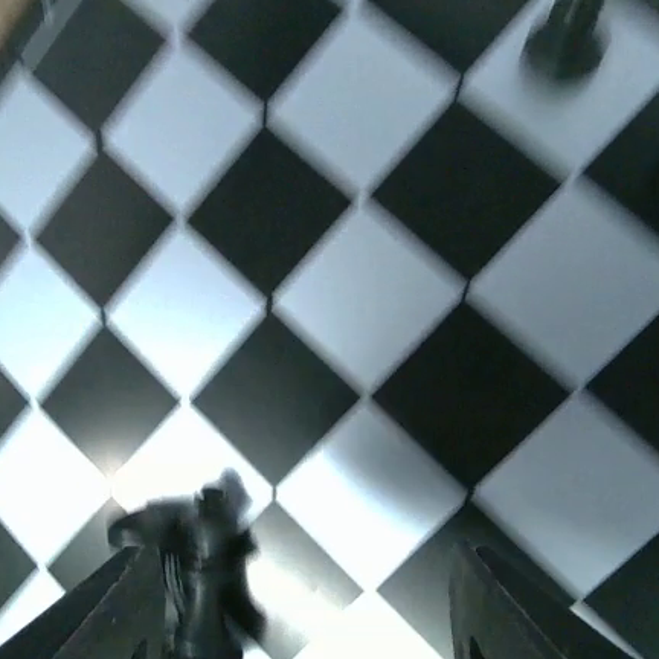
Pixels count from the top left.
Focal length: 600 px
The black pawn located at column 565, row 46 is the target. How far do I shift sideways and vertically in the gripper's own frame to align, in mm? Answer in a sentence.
The alignment correction needed for the black pawn located at column 565, row 46 in gripper coordinates is 51 mm right and 79 mm up.
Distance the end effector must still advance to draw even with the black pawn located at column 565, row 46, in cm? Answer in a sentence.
For the fingertips to be even with the black pawn located at column 565, row 46, the arm must advance 6 cm.
